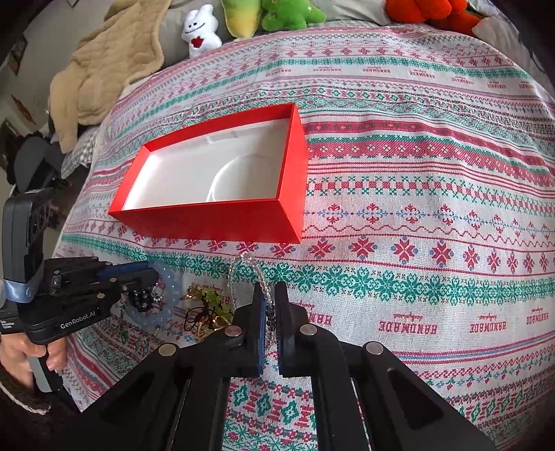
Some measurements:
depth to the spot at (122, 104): 441 millimeters
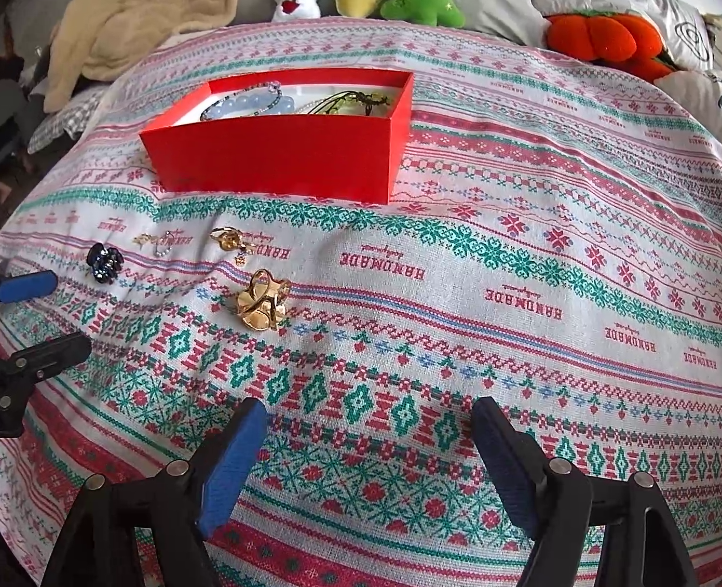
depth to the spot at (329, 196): 193 millimeters
